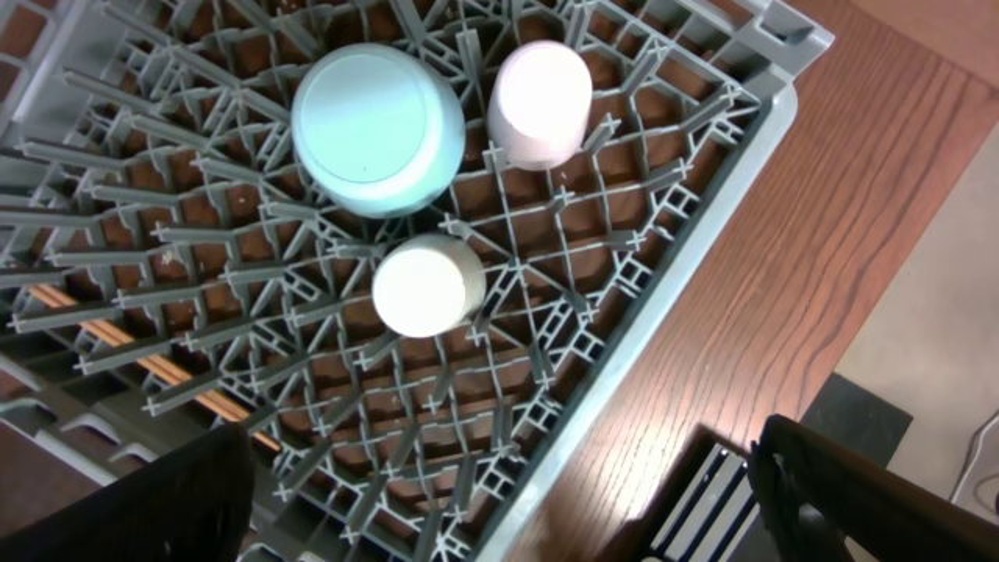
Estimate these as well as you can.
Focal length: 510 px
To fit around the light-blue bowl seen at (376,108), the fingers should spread 11.2 cm.
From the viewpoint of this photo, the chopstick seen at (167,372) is 41.3 cm away.
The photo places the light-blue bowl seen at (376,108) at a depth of 31.8 cm.
